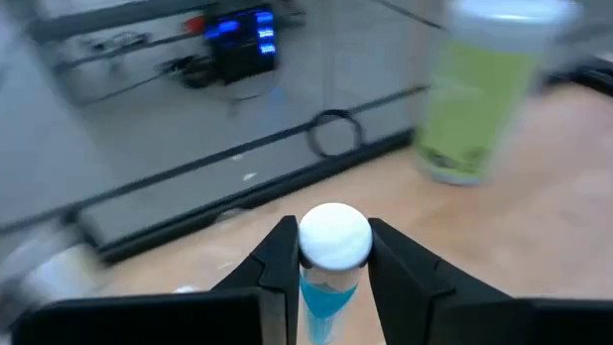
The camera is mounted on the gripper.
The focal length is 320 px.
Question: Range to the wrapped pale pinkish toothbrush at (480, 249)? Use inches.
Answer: not in view

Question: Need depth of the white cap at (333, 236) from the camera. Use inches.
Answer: 3.7in

